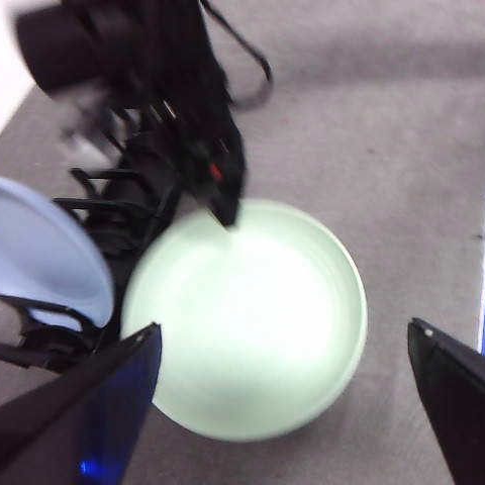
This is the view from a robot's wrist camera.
- How far in the gripper's pointing direction does the pale green plate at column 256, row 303 lie beyond the fingertips? In cm, please. Leave out the unit.
= 22.0
- Compared with the jaws, is the pale green plate on the left or the right?
= left
